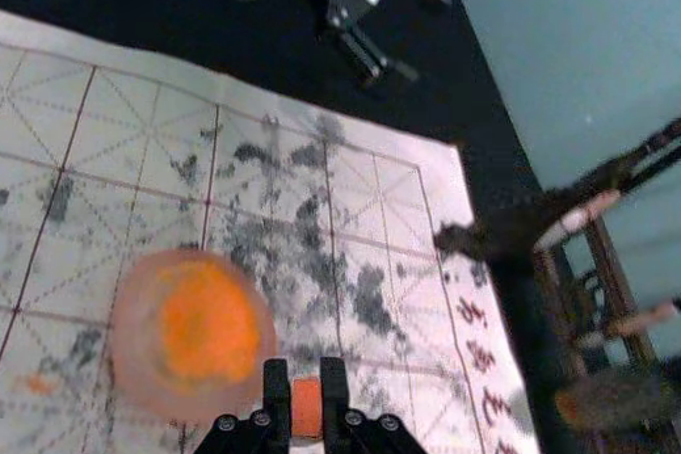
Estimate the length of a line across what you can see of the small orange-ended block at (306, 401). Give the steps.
Real size ≈ 1.7 cm
Edge pixels: (306, 378), (306, 437)
Size in the image = 437 - 378 = 59 px
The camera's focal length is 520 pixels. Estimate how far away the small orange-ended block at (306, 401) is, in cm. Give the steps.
Depth = focal length * real size / size in the image = 520 * 1.7 / 59 = 15.0 cm
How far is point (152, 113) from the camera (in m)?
0.392
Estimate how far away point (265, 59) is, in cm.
48.4
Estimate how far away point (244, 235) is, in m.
0.364
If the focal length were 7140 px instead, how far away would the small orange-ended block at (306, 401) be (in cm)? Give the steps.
Depth = focal length * real size / size in the image = 7140 * 1.7 / 59 = 205.7 cm
